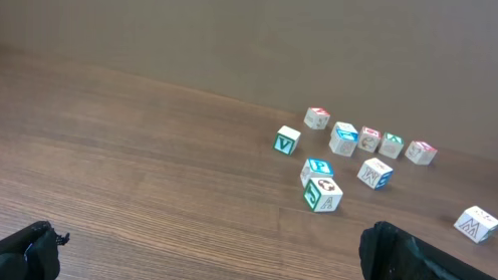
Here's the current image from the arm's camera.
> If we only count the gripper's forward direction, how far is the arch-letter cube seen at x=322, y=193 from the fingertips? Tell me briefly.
9.1 inches from the fingertips.
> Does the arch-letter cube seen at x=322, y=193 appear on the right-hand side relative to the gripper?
yes
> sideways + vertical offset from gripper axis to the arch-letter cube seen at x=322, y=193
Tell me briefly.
Go 4.9 inches right and 6.5 inches down.
